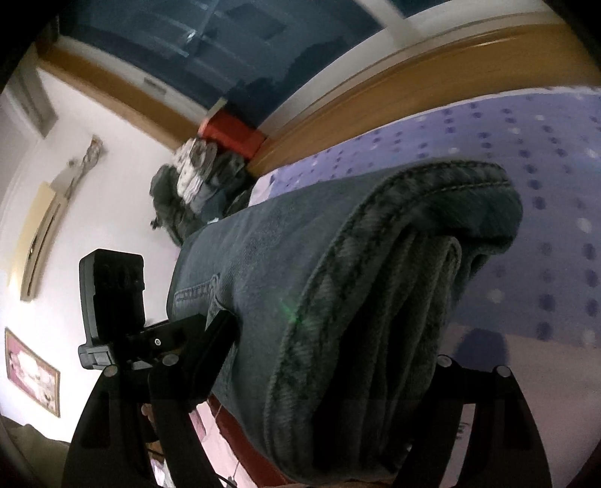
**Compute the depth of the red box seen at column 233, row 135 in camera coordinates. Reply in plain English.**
The camera is 69.5 cm from the red box seen at column 233, row 135.

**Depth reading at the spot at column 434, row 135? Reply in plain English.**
Close to 24.3 cm.

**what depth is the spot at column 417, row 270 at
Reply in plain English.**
7.3 cm from the camera.

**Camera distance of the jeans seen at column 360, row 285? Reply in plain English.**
6.5 cm or so.

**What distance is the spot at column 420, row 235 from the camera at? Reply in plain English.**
Estimated at 7.4 cm.

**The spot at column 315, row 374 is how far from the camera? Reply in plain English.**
Approximately 6.2 cm.

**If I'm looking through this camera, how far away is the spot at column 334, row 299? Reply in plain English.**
I'd estimate 6.2 cm.

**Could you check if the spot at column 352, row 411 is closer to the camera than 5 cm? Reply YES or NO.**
NO.

